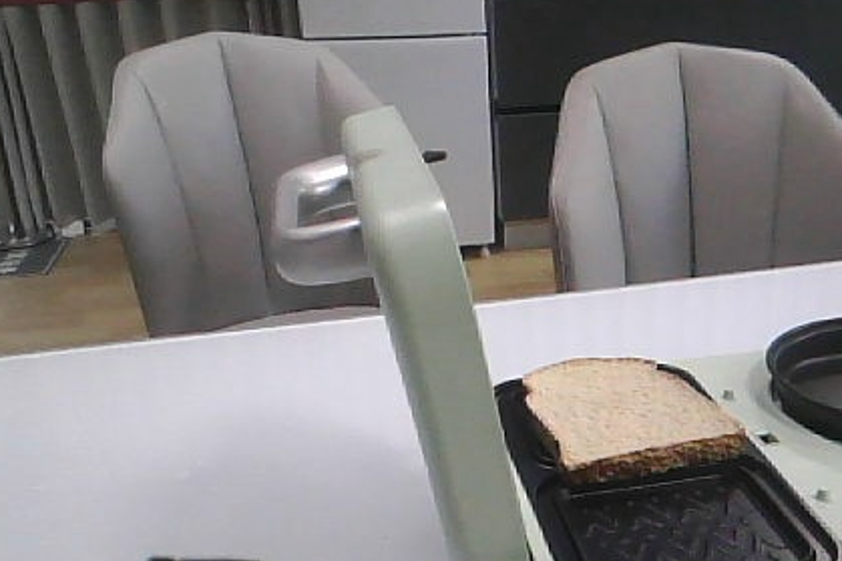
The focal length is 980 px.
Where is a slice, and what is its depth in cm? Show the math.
Pixel: (615, 415)
Edges: (539, 428), (712, 400)
Size in pixels = √((712 - 539)² + (428 - 400)²) = 175 px
Real size ≈ 10.6 cm
Distance from the camera = focal length × real size / size in pixels = 980 × 10.6 / 175 = 59.4 cm
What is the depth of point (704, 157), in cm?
144.7
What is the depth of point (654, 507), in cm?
51.2
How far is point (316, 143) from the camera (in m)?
1.670
